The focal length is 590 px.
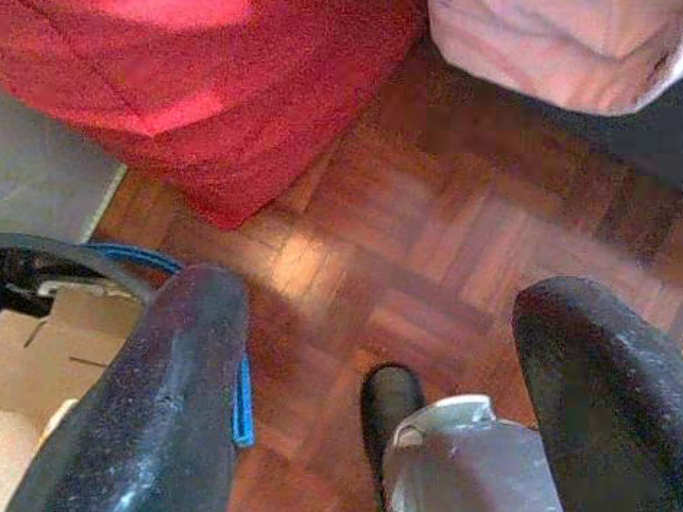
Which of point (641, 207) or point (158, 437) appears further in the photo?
point (641, 207)

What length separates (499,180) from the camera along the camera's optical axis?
0.649m

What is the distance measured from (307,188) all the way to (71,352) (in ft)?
1.012

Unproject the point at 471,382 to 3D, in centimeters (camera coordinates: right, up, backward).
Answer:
(14.1, -14.0, -64.0)

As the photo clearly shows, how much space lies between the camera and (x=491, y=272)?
0.646 metres

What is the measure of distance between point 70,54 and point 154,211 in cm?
37.7

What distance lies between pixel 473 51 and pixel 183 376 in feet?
1.323

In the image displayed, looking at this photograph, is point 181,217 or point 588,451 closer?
point 588,451

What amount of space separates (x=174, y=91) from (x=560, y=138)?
453 mm

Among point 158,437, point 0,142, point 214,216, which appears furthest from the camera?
point 214,216

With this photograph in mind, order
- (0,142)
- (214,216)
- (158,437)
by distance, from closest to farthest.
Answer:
(158,437)
(0,142)
(214,216)

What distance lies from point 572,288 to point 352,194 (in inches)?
22.43

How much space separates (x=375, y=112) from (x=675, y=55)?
399 millimetres

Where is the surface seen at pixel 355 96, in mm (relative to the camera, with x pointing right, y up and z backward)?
(12, 154, -565)

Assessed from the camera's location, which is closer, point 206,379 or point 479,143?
point 206,379

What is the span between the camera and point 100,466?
0.056 meters

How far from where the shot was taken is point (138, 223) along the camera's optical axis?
0.655m

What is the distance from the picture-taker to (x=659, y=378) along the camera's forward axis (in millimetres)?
67

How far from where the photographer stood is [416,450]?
13.70 inches

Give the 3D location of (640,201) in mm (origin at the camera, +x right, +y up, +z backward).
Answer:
(330, 60, -645)

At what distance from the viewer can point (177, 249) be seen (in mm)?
654

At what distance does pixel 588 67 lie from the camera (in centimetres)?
37.3

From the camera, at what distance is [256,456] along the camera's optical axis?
2.098 ft
